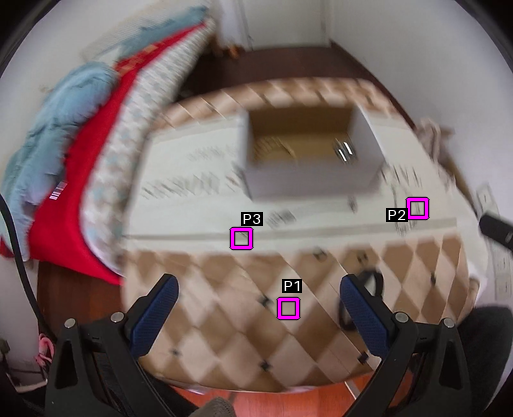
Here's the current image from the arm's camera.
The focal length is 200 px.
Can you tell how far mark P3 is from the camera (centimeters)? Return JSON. {"estimate_cm": 24.9}
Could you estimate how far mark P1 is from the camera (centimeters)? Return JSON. {"estimate_cm": 20.8}
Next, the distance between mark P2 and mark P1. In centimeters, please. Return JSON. {"estimate_cm": 24.0}
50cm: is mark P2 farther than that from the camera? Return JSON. {"estimate": false}
